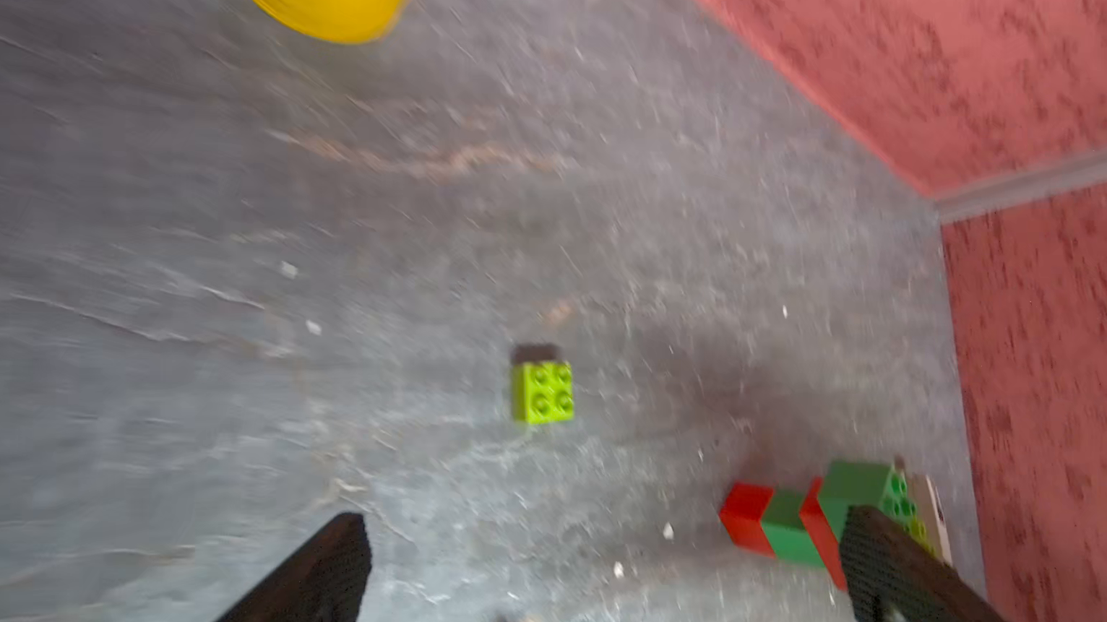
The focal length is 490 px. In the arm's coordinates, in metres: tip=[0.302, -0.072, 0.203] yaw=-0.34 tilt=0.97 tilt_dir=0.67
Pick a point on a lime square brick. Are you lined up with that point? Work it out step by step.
Lime square brick: pixel (541, 382)
Where the gripper would land if it went straight down: (366, 463)
Gap right in the picture ≈ 0.085 m
Gap up in the picture ≈ 0.039 m
Picture right, in the arm's axes = (cos(yaw), sin(yaw)) = (cos(-0.34), sin(-0.34)) = (0.943, -0.333)
Picture up, in the arm's axes = (-sin(yaw), cos(yaw)) = (0.333, 0.943)
Move = gap right × picture right + gap up × picture up = 0.085 × (0.943, -0.333) + 0.039 × (0.333, 0.943) = (0.093, 0.008) m
New position = tip + move = (0.302, -0.072) + (0.093, 0.008) = (0.395, -0.064) m
Length of the move = √(0.093² + 0.008²) = 0.093 m
Lined up (within 0.02 m)? 0.093 ≥ 0.02, so no
